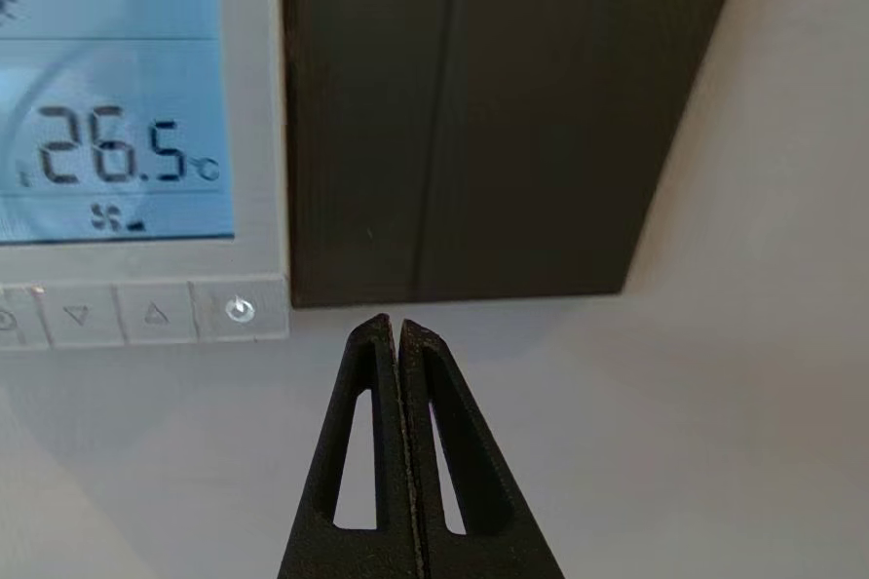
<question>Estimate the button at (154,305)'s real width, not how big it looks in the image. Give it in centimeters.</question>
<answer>1.5 centimeters.</answer>
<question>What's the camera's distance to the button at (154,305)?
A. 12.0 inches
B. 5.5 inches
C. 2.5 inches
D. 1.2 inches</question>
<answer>B. 5.5 inches</answer>
